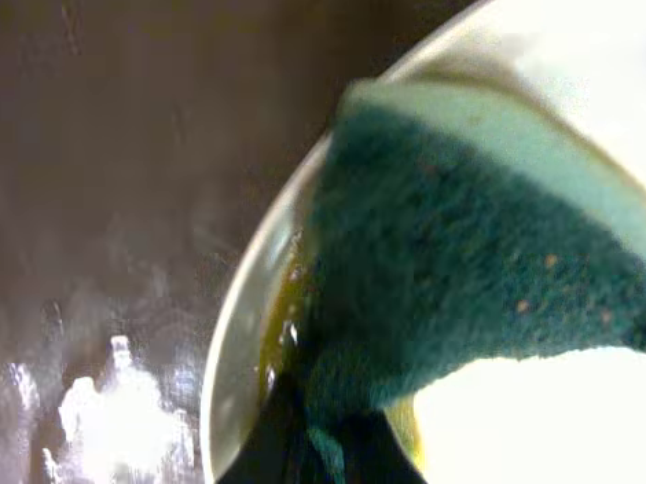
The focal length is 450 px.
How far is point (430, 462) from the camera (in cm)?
11.1
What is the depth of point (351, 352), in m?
0.082
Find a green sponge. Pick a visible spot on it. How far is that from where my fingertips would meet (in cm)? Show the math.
Where the fingertips would meet: pixel (322, 395), depth ≈ 9.5 cm
Green sponge: pixel (498, 252), depth ≈ 8.2 cm
Ahead = object depth − fingertip depth = 8.2 − 9.5 = -1.3 cm
Right of the fingertips ≈ 3.3 cm
Down from the fingertips ≈ -3.1 cm
Total distance = √(ahead² + right² + down²) = √((-1.3)² + 3.3² + (-3.1)²) = 4.7 cm
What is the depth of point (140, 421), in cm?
11.0
